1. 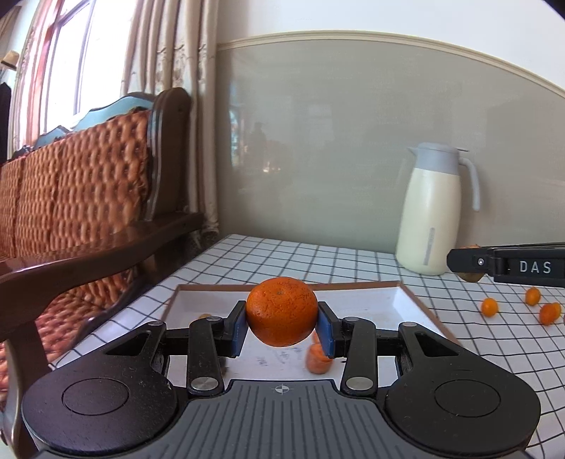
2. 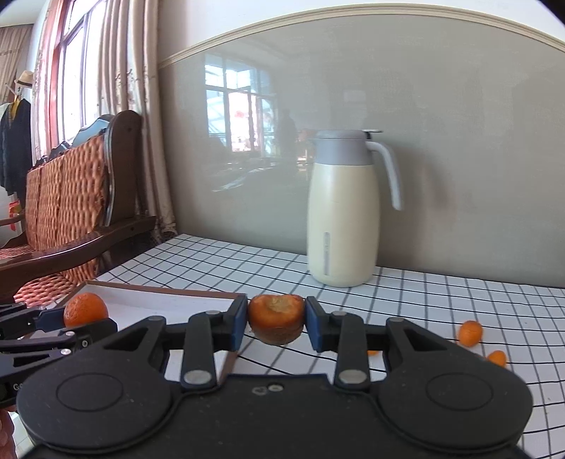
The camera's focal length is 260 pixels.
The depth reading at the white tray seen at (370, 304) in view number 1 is 38.1 cm.
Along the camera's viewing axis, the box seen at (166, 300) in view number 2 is 39.6 cm out.
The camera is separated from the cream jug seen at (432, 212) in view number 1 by 46.0 cm.
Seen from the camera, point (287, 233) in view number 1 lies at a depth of 71.3 cm.
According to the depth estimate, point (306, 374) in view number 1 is 26.3 cm from the camera.
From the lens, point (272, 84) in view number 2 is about 53.3 cm away.
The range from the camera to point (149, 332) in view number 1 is 8.4 cm.
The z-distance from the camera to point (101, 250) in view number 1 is 37.2 cm.
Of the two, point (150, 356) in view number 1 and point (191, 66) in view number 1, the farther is point (191, 66) in view number 1.
